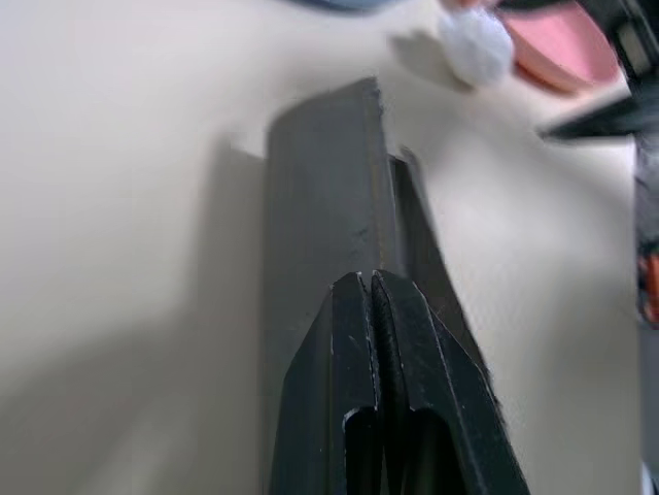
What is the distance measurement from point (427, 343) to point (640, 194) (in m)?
0.360

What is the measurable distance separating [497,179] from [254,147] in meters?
0.155

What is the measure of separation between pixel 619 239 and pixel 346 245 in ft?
0.843

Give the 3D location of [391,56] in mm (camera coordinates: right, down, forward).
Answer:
(41, -129, 272)

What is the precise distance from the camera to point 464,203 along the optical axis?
22.8 centimetres

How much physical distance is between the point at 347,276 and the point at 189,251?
0.080 meters

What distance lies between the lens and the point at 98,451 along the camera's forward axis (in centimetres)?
10.8

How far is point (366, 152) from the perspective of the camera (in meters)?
0.130

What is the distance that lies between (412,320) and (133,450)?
0.090m

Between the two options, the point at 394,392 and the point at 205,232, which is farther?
the point at 205,232

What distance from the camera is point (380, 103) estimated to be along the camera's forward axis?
136mm

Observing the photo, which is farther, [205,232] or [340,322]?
[205,232]

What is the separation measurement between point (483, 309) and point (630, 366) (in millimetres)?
102

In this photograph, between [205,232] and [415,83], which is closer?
[205,232]

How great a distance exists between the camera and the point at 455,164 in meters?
0.242

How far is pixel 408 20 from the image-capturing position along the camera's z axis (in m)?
0.307

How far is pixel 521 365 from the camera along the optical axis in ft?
0.617

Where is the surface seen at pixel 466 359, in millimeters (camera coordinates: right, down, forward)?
(22, 18, 66)

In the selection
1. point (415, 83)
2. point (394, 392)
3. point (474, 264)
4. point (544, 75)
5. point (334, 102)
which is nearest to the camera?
point (394, 392)

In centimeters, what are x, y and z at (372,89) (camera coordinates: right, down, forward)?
(1.5, -5.5, 14.0)

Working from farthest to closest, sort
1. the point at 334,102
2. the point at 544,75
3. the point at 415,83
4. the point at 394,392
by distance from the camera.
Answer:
the point at 544,75, the point at 415,83, the point at 334,102, the point at 394,392

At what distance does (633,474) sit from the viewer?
0.186 metres

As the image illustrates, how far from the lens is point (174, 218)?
150mm
